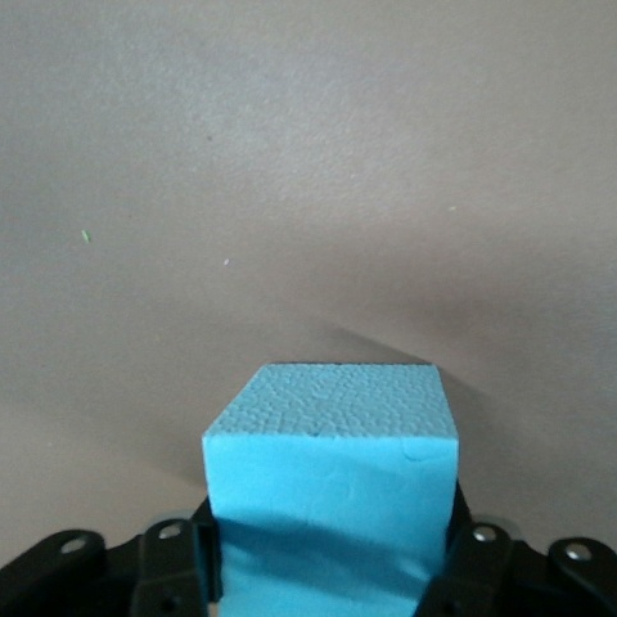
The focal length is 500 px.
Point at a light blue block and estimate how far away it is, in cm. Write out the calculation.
Location: (330, 459)
Edge pixels: (208, 490), (454, 490)
Size in the image = 454 − 208 = 246 px
Physical size ≈ 5.8 cm
Depth = focal length × physical size ÷ size in the image = 500 × 5.8 ÷ 246 = 11.8 cm
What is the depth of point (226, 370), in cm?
17.4
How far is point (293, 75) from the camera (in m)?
0.154
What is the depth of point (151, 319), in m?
0.173
